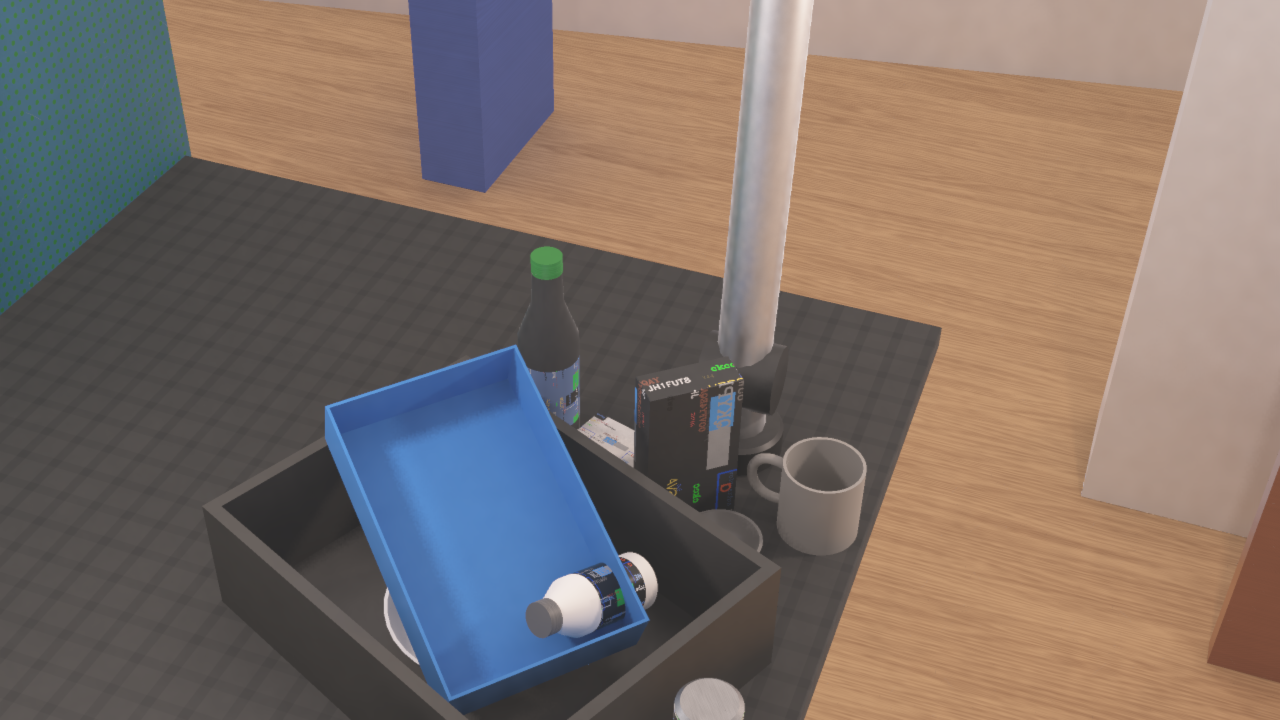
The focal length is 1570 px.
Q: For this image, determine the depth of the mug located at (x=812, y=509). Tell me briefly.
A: Roughly 1.45 metres from the viewpoint.
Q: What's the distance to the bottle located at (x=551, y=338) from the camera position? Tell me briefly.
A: I'd say 1.50 metres.
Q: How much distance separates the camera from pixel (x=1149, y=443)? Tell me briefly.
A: 2.78 metres or so.
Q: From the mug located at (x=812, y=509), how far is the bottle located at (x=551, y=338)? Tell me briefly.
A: 0.29 metres or so.
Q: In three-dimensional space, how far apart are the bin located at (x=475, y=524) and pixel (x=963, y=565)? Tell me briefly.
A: That's roughly 1.60 metres.
